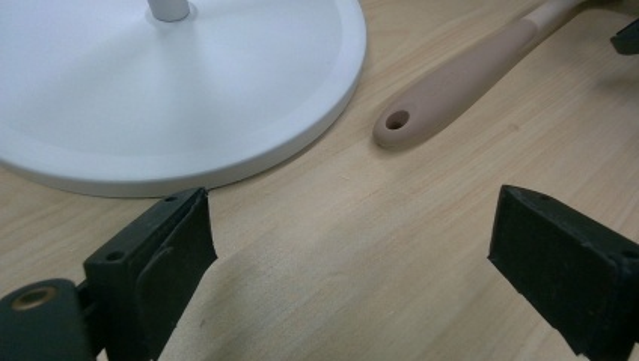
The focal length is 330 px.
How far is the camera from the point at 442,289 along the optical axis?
12.8 centimetres

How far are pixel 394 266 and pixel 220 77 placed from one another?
0.384ft

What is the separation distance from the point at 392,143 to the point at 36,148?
147mm

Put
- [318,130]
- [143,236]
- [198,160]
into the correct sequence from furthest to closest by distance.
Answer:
[318,130] > [198,160] > [143,236]

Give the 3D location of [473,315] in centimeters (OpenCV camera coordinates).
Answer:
(5.9, 5.1, 12.4)

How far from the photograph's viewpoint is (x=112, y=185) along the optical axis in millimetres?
126

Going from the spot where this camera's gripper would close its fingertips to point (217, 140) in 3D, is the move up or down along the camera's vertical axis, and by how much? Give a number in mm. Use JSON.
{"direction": "up", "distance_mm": 24}

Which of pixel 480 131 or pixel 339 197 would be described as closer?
pixel 339 197

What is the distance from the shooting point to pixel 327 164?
0.151 m

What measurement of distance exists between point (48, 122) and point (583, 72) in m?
0.291

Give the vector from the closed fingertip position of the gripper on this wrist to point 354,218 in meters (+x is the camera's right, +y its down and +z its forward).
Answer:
(0.005, 0.009, 0.025)

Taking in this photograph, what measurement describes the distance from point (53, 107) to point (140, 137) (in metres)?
0.041

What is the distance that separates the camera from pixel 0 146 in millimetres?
126

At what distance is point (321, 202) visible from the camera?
141mm

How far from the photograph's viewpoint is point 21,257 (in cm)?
11.7

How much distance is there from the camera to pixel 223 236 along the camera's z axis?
0.423 feet

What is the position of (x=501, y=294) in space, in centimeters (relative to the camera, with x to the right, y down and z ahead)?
(7.2, 4.5, 12.9)

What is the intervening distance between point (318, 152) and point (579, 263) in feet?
0.353

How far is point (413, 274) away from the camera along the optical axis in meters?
0.130

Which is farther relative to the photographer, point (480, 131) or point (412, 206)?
point (480, 131)

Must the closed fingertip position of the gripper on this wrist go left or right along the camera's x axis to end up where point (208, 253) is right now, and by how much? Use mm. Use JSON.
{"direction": "left", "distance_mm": 41}

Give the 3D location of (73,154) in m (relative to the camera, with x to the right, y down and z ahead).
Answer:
(-0.097, -0.011, 0.128)

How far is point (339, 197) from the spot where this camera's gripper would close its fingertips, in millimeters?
30

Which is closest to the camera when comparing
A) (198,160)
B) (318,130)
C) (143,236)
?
(143,236)

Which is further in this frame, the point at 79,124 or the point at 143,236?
the point at 79,124

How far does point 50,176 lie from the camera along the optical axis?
124mm

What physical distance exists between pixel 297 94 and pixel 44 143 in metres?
0.106
